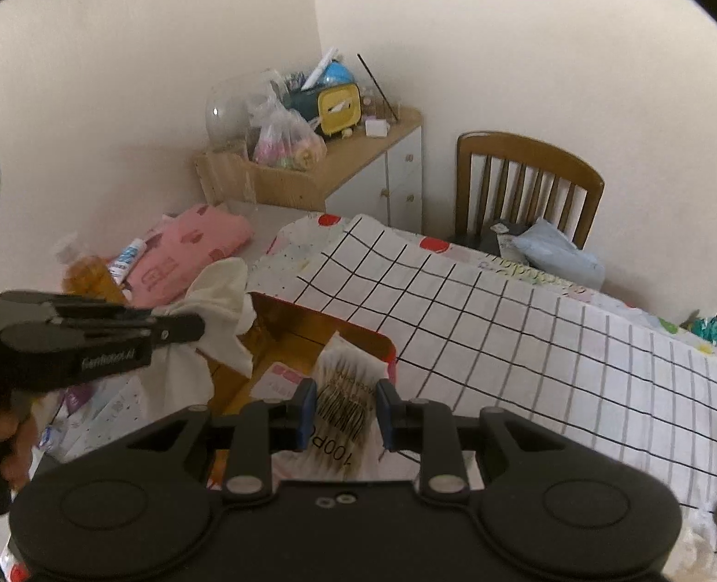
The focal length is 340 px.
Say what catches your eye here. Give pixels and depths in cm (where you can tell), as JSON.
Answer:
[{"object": "tin", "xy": [355, 332]}, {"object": "card", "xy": [276, 384], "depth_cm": 32.6}]

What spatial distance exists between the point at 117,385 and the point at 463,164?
102.1 centimetres

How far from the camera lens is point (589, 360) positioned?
1.076 feet

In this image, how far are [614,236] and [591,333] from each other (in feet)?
2.649

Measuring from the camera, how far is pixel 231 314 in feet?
0.773

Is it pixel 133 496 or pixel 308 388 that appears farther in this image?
pixel 308 388

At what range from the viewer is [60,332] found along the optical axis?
0.120 meters

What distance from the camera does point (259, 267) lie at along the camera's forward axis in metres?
0.500

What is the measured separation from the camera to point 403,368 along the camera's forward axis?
0.352m

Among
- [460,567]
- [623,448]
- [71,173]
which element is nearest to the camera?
[460,567]

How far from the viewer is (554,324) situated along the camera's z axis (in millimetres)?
373

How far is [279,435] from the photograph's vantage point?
9.0 cm

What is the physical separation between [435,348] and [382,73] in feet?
3.182

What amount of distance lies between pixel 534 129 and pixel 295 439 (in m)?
1.072

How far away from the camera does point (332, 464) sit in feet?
0.436

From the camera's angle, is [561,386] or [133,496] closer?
[133,496]

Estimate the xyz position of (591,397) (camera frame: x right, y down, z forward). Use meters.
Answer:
(0.252, 0.111, 0.294)

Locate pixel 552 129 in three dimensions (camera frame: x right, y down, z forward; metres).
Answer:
(0.574, -0.484, 0.816)
